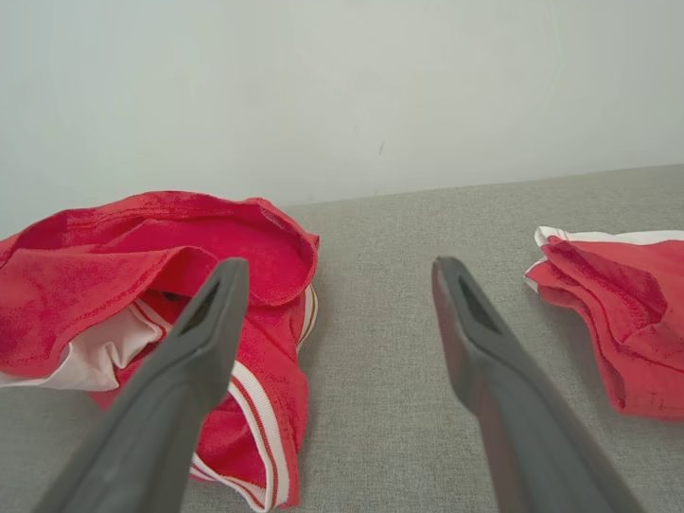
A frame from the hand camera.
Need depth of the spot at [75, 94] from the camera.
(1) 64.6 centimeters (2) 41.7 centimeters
(1)
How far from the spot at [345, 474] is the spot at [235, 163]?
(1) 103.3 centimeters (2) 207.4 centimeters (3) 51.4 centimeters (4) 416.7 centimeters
(3)
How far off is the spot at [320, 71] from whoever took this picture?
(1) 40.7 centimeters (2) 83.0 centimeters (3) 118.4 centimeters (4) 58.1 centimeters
(4)
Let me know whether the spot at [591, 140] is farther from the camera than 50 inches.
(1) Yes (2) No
(2)
